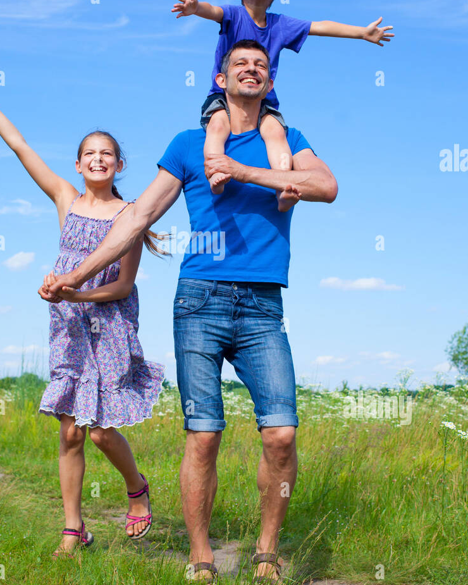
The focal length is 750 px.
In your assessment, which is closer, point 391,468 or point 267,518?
point 267,518

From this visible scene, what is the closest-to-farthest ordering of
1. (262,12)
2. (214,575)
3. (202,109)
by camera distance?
(214,575) → (202,109) → (262,12)

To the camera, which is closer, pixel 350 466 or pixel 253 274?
pixel 253 274

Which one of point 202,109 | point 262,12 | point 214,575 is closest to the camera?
point 214,575

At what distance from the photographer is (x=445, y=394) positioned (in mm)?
9936

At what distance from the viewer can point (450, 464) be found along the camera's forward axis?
6.09m

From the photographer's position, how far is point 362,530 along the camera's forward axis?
4.73 metres

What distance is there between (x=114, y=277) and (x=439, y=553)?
249cm

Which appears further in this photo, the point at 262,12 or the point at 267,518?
the point at 262,12

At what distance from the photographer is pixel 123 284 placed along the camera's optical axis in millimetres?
4532

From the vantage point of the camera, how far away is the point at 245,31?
16.8 feet

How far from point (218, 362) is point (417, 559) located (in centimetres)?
162

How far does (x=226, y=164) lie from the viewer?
3.67 metres

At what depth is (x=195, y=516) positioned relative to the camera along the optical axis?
3.82 m

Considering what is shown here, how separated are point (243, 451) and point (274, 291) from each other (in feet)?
12.2

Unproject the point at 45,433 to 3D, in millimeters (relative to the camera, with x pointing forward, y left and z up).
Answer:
(9172, 2316, -1730)

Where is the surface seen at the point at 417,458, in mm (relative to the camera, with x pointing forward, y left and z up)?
(6265, -1490, -1351)

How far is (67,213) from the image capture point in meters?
4.79

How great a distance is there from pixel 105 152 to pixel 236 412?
5.07 metres

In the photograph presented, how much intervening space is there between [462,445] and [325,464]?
143 cm

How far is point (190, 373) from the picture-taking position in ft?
12.5

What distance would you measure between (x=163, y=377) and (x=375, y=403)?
4.98 m

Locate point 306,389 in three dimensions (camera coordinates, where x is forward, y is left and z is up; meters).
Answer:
(10.71, -1.01, -1.37)
